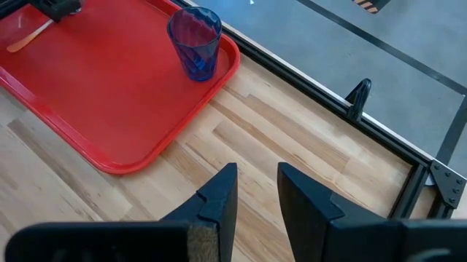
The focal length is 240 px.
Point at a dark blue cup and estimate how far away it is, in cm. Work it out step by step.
Pixel: (193, 25)
Edge pixels: (171, 39), (218, 47)
Size in pixels = √((218 − 171)² + (47 − 39)²) = 48 px
Physical size ≈ 7.9 cm
Distance = focal length × physical size ÷ size in pixels = 240 × 7.9 ÷ 48 = 39.5 cm
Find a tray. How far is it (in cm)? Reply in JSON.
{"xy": [96, 76], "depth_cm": 47.2}
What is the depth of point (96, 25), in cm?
52.2
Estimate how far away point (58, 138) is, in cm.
42.1
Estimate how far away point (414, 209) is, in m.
0.403
